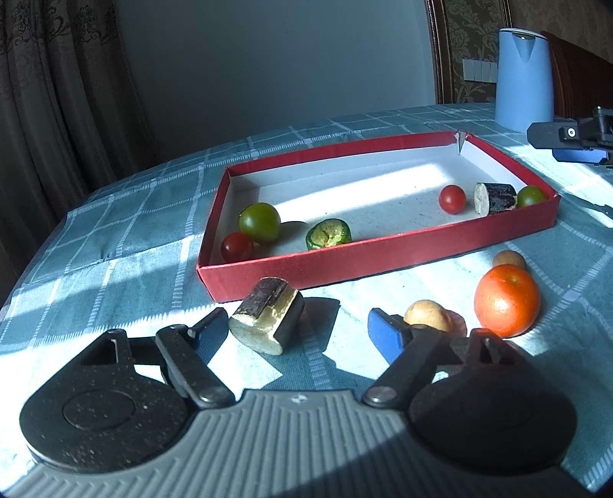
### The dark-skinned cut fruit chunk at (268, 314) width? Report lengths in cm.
3.2 cm.

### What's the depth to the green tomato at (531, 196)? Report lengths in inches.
7.6 in.

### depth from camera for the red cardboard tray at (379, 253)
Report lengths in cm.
18.0 cm.

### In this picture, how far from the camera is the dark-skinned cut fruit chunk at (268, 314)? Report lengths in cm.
14.4 cm.

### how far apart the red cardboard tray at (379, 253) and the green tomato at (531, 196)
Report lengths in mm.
165 mm.

